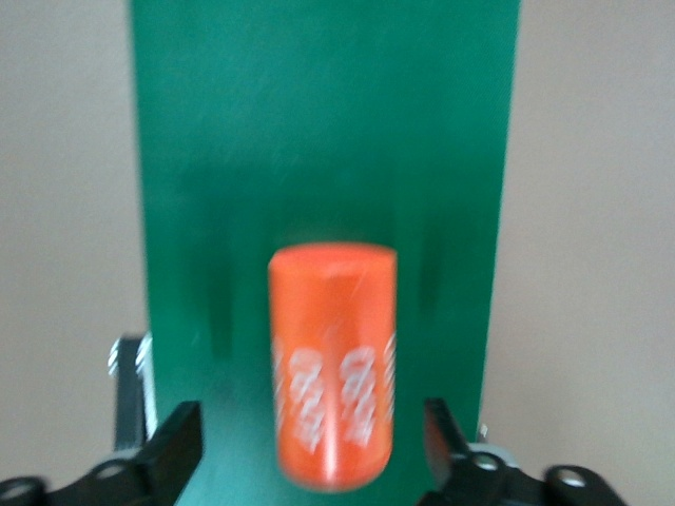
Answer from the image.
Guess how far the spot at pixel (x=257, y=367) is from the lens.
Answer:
17.4 cm
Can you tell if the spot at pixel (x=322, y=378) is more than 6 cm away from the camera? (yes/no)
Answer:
Yes
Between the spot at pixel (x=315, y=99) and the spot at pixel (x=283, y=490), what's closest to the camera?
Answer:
The spot at pixel (x=315, y=99)
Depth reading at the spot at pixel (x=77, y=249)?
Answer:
22.1 cm
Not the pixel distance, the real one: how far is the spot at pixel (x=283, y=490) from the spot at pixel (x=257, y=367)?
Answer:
6.3 cm
